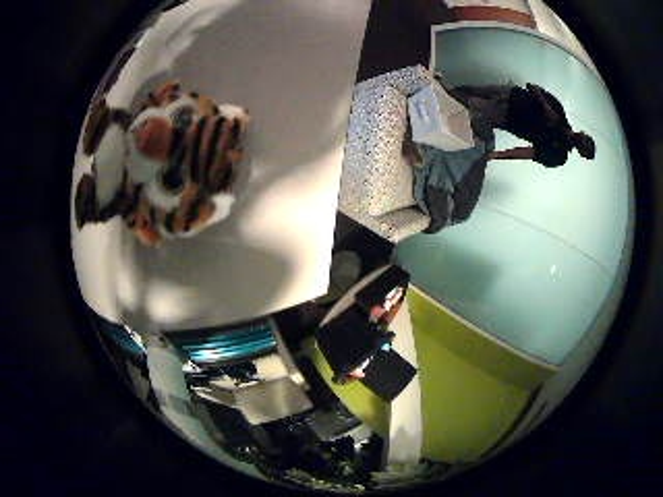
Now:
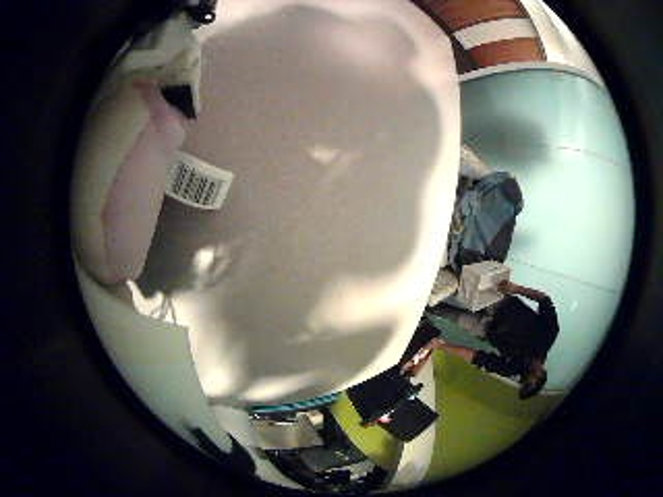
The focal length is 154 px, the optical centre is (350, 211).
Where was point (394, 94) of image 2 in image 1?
out of view
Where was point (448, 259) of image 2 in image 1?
[413, 197]
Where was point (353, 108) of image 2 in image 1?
out of view
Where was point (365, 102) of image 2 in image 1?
out of view
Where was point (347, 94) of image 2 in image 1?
out of view
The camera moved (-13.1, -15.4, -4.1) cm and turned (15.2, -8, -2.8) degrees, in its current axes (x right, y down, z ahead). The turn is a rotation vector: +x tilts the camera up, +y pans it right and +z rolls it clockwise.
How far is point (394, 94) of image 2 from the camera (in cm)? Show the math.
Same point in image 1: out of view, so can't triangulate
Estimated depth ≈ 13.9 cm
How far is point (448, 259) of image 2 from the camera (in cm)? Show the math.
Same point in image 1: (413, 197)
Lens distortion: too large to triangulate
Estimated depth ≈ 92.9 cm
